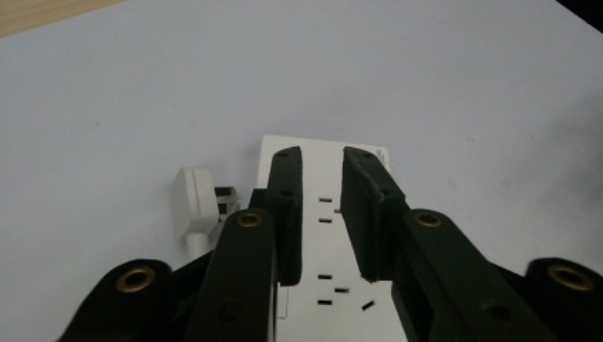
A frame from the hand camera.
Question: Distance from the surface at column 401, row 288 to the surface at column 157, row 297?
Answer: about 5.6 centimetres

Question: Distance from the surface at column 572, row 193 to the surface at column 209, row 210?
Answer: about 27.4 centimetres

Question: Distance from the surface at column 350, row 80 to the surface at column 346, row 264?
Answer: about 15.7 centimetres

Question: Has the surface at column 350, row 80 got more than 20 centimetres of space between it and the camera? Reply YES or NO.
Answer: YES

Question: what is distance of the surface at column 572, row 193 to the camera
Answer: about 24.2 centimetres

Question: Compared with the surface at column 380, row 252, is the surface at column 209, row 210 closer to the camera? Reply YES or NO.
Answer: NO

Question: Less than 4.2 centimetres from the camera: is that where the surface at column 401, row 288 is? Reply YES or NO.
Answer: NO

